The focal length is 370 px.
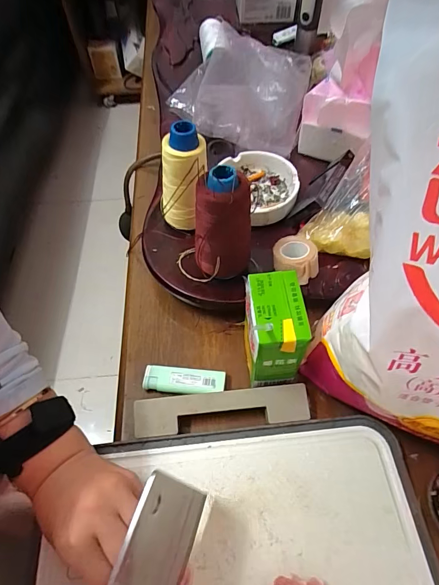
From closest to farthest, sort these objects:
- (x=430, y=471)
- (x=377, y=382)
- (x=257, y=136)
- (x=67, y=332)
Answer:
(x=377, y=382), (x=430, y=471), (x=257, y=136), (x=67, y=332)

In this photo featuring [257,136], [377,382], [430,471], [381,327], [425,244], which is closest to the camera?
[425,244]

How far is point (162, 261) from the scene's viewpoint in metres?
0.41

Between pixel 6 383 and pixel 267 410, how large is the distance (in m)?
0.21

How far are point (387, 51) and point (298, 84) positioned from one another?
1.370 ft

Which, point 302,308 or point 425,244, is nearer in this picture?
point 425,244

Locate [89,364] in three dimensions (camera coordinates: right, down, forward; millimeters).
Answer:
(-311, 173, 894)

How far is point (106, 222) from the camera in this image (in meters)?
1.32

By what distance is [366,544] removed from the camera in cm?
27.4

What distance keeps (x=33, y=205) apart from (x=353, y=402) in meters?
1.28

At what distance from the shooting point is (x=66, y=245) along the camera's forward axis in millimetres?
1266

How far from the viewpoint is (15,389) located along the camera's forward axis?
278 millimetres

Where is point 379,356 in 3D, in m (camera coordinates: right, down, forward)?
(0.097, 0.039, 0.222)

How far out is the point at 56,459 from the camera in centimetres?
27.7

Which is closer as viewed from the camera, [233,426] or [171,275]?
[233,426]

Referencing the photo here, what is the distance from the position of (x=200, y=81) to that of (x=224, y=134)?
0.280 feet

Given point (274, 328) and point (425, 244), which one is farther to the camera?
point (274, 328)

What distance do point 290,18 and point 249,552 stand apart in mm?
757

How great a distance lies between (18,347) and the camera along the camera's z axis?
29.4cm

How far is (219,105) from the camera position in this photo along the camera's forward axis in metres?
0.49

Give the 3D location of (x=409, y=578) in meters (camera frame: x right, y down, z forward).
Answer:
(0.138, 0.208, 0.261)

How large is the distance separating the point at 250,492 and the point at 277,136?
0.43 m

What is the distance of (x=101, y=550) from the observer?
0.23 metres
